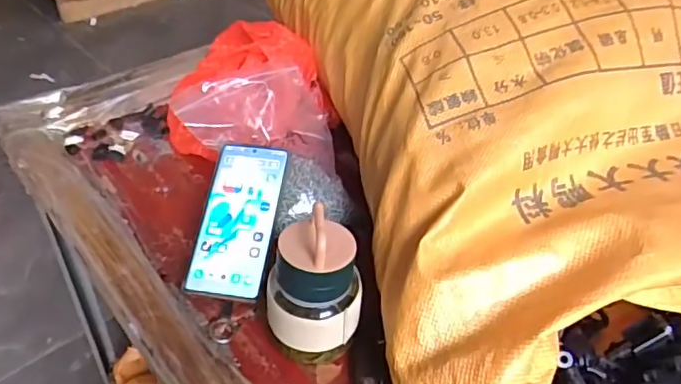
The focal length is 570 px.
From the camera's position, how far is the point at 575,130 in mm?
471

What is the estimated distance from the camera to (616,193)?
18.21 inches

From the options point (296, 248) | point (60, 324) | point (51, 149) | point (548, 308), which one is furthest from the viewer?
point (60, 324)

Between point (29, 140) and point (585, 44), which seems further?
point (29, 140)

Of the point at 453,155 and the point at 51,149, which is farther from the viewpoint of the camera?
the point at 51,149

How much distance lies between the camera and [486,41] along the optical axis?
1.626ft

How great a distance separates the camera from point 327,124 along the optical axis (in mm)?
679

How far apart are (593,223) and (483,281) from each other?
3.79 inches

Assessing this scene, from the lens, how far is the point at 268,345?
494 mm

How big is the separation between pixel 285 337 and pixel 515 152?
23.6 cm

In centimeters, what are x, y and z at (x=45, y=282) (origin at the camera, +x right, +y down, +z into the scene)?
(-72.0, 22.1, 137.1)

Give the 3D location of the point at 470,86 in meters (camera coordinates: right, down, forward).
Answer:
(0.110, -0.089, 0.478)

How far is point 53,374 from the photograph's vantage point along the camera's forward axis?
47.65 inches

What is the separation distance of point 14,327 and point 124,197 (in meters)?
0.877

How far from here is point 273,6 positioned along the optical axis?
0.834m

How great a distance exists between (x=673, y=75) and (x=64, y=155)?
657mm

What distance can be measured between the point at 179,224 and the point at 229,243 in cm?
8.9

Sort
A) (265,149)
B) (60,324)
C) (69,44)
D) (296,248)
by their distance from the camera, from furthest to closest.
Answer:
(69,44)
(60,324)
(265,149)
(296,248)

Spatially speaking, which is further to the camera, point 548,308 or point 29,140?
point 29,140

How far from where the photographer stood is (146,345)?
47.9cm

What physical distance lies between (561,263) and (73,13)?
259.5cm

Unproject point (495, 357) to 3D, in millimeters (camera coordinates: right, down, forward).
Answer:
(100, 107, 371)

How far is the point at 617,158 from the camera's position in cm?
49.3
